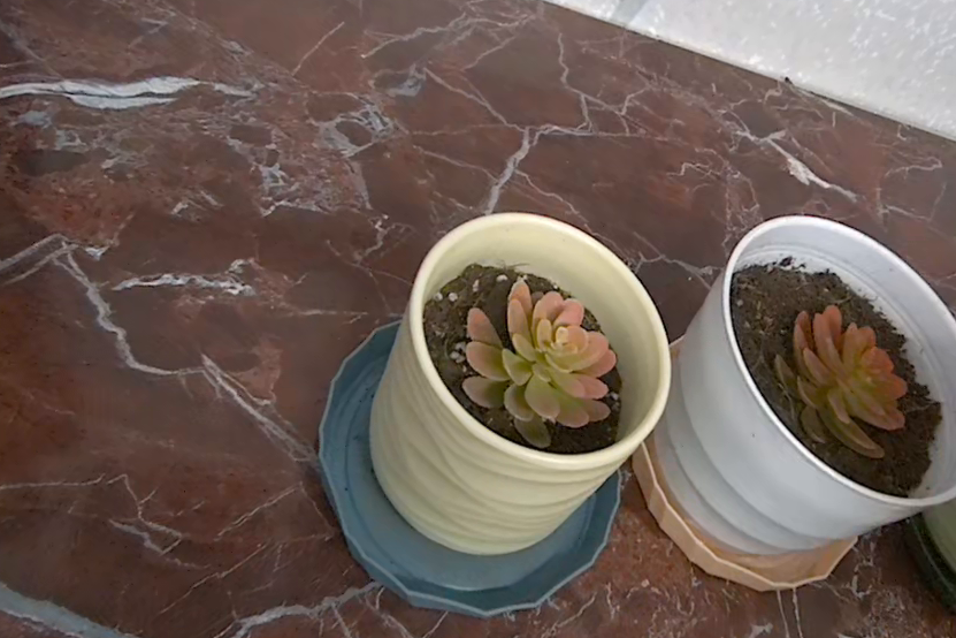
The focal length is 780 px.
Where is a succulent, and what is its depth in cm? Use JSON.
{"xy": [843, 384], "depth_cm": 33.3}
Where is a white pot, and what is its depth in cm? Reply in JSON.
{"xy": [483, 494], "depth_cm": 27.7}
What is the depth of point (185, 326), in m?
0.34
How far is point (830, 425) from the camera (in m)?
0.33
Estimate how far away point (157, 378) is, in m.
0.32
